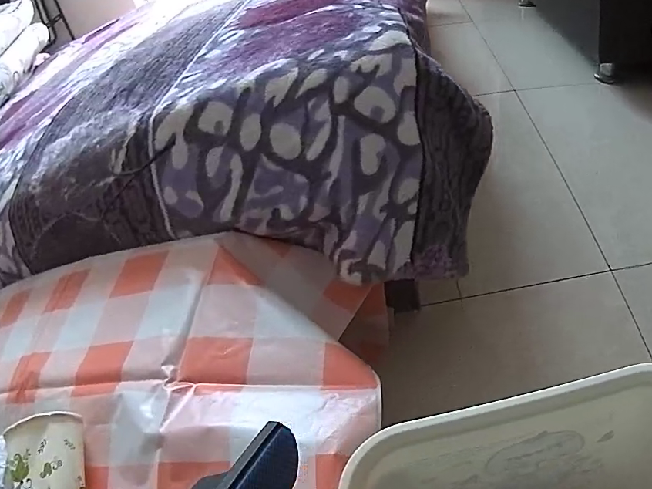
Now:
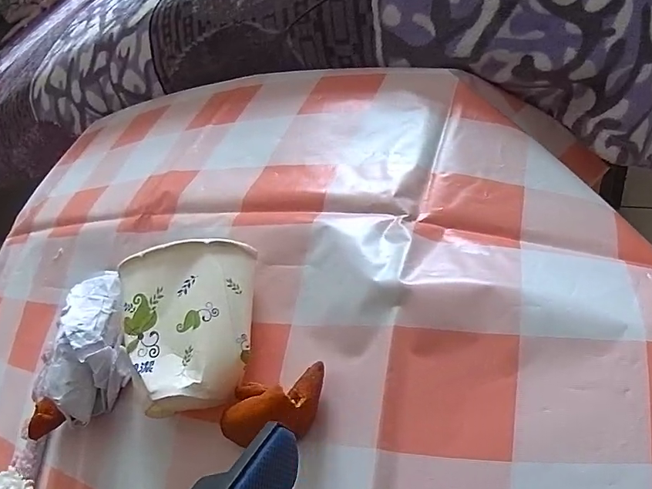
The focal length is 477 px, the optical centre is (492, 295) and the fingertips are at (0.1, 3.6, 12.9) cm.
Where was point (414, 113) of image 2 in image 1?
[182, 287]
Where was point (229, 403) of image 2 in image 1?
out of view
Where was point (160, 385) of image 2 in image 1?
out of view
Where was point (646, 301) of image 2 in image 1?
[325, 421]
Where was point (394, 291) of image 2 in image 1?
[156, 438]
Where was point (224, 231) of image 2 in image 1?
[66, 401]
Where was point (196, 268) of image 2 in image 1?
[46, 433]
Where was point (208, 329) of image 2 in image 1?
[57, 475]
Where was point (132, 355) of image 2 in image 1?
out of view
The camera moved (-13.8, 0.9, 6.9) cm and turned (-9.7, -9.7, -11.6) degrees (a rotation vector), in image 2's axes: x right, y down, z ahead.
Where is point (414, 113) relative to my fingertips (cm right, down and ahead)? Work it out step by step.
Match in image 1: (182, 287)
Lens distortion: too large to triangulate
Depth by eye ≈ 30.5 cm
Right of the camera ≈ -5.4 cm
Down from the camera ≈ -12.4 cm
Offset = (right, down, depth) - fingertips = (-5.4, -12.4, 30.5) - (0.1, 3.6, 12.9) = (-5.5, -16.0, 17.6) cm
Between the fingers? no
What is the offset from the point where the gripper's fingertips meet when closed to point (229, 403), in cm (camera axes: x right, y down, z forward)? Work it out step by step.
Match in image 1: out of view, so can't triangulate
Depth by eye ≈ 19.2 cm
Right of the camera ≈ -12.2 cm
Down from the camera ≈ 5.0 cm
Offset = (right, down, depth) - fingertips = (-12.2, 5.0, 19.2) - (0.1, 3.6, 12.9) = (-12.3, 1.4, 6.3) cm
Between the fingers? no
